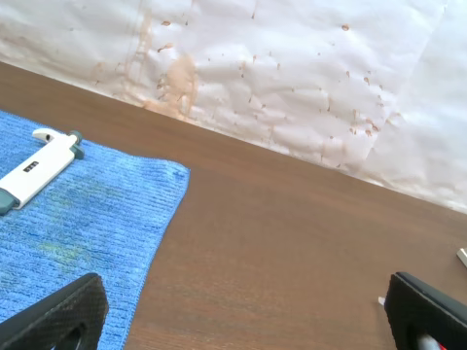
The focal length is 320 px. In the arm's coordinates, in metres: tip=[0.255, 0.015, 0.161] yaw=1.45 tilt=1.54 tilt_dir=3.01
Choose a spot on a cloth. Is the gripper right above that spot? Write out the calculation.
Cloth: pixel (88, 227)
Where the gripper would land: below the image
Gap right in the image ≈ -0.114 m
Gap up in the image ≈ 0.171 m
Image right, in the arm's axes = (cos(yaw), sin(yaw)) = (cos(1.45), sin(1.45)) = (0.121, 0.993)
Image up, in the arm's axes = (-sin(yaw), cos(yaw)) = (-0.993, 0.121)
Move = gap right * image right + gap up * image up = -0.114 * (0.121, 0.993) + 0.171 * (-0.993, 0.121) = (-0.184, -0.093) m
Goal = tip + move = (0.255, 0.015) + (-0.184, -0.093) = (0.071, -0.078) m
Length of the move = sqrt((-0.184)^2 + (-0.093)^2) = 0.206 m
Lined up (within 0.02 m)? 0.206 >= 0.02, so no
